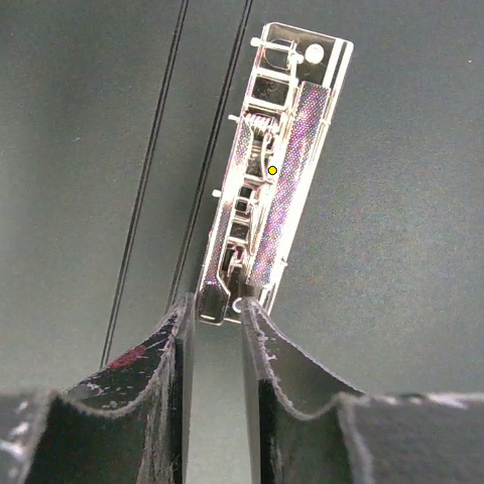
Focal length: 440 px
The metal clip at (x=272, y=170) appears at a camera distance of 5.8 in.
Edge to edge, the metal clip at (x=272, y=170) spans 1.1 in.
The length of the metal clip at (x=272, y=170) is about 4.1 in.
